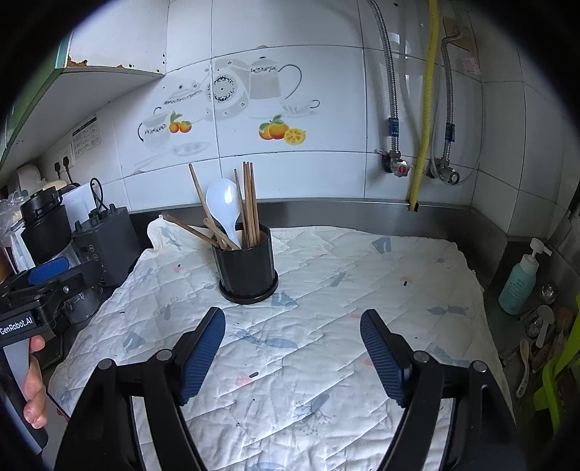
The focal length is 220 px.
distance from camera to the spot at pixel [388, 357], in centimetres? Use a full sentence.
Seen from the camera, the spot at pixel [388, 357] lies at a depth of 7.5 cm.

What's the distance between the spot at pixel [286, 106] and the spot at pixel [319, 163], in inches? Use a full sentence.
A string stretched from the spot at pixel [286, 106] to the spot at pixel [319, 163] would measure 5.8 in.

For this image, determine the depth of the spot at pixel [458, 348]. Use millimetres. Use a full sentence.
The distance between the lens and the spot at pixel [458, 348] is 252 mm.

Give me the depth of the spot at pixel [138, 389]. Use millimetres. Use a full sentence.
The range from the camera to the spot at pixel [138, 389] is 57 mm.

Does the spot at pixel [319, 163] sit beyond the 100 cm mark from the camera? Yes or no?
No.

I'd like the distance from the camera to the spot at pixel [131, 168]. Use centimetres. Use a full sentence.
The range from the camera to the spot at pixel [131, 168] is 48.0 cm.

